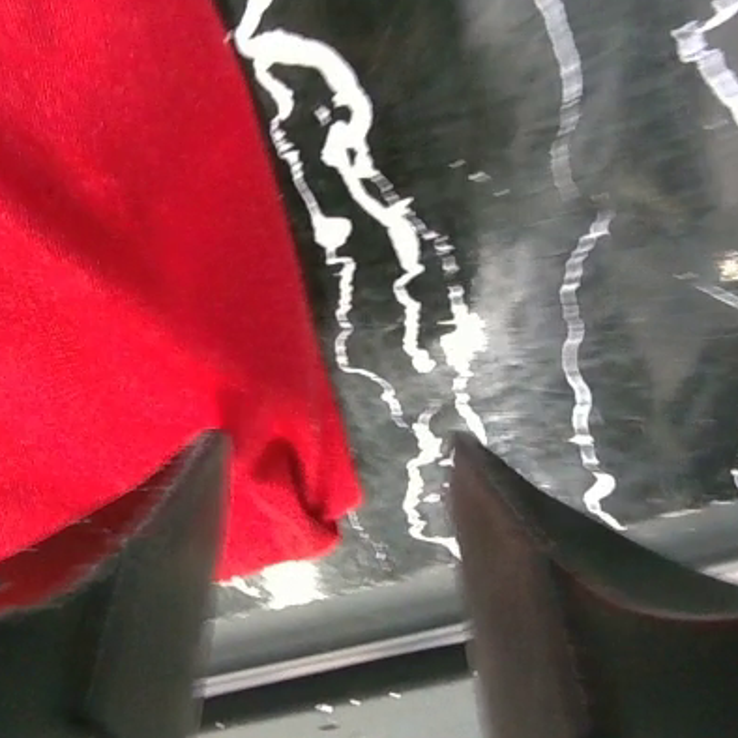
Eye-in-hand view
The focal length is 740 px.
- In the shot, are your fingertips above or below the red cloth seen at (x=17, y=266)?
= below
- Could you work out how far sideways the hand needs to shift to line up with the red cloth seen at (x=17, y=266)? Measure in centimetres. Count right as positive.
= -6.5
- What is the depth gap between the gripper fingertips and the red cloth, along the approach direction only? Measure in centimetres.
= 2.9
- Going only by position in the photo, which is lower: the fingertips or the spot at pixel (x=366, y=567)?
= the spot at pixel (x=366, y=567)
